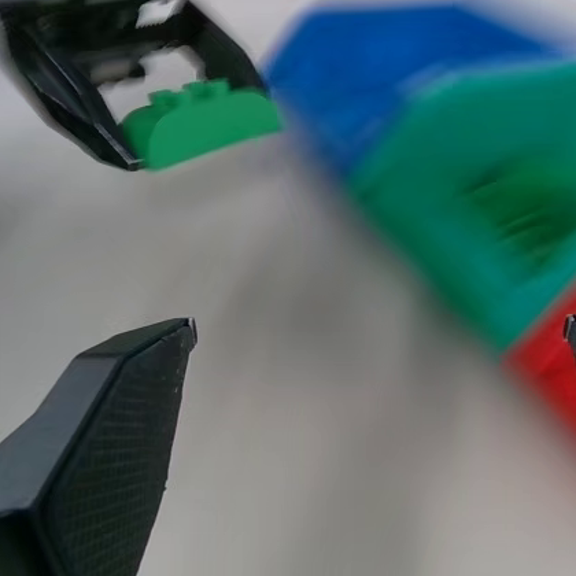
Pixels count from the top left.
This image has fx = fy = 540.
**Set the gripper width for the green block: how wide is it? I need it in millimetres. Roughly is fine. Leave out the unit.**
27

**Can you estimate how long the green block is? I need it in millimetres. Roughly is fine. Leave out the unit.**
59

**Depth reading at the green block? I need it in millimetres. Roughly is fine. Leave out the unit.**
212

